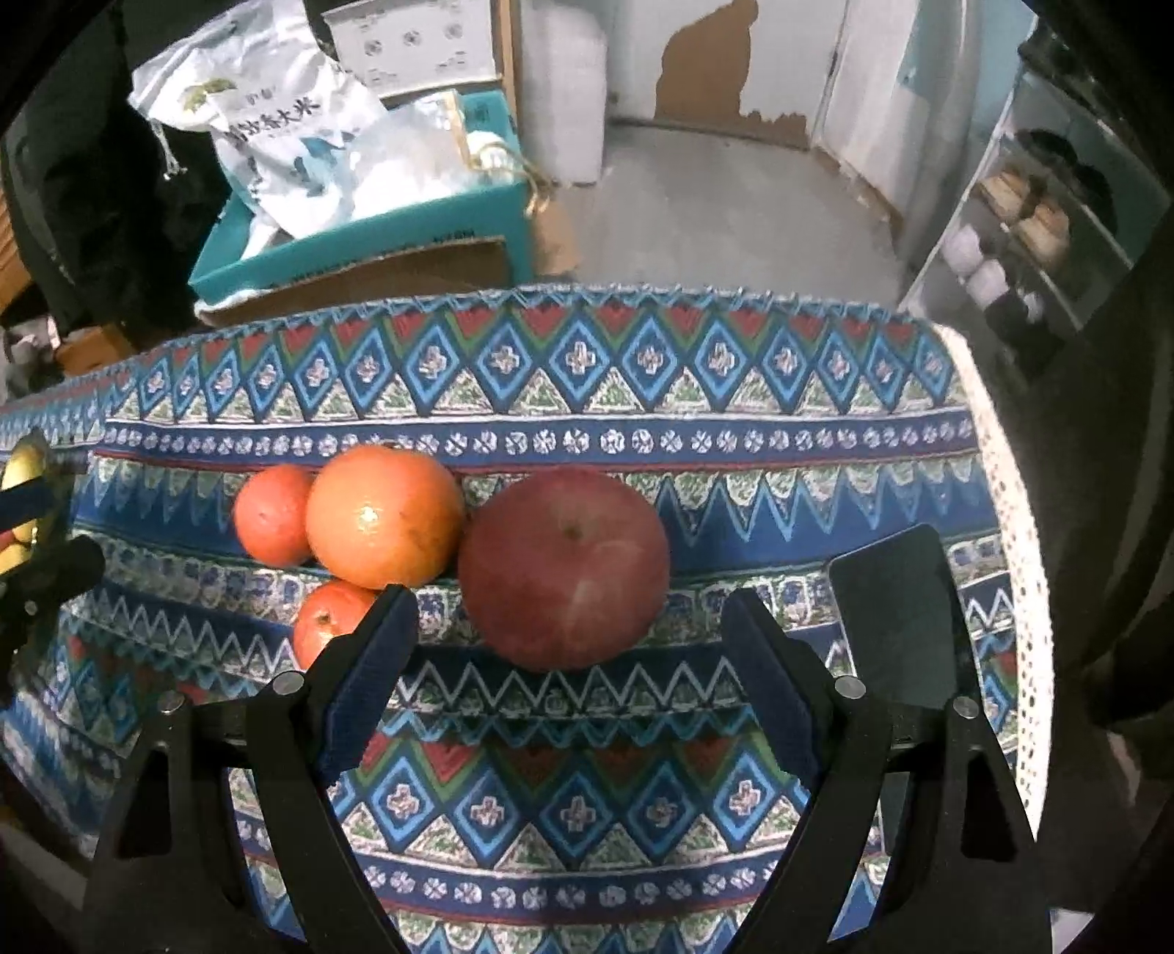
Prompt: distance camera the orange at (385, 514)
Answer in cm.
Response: It's 14.3 centimetres away.

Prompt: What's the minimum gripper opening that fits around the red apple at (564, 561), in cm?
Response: It's about 6.8 centimetres across.

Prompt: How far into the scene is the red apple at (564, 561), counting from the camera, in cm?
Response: The camera is 13.1 centimetres from the red apple at (564, 561).

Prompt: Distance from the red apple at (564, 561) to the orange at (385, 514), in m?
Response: I'd say 0.062 metres.

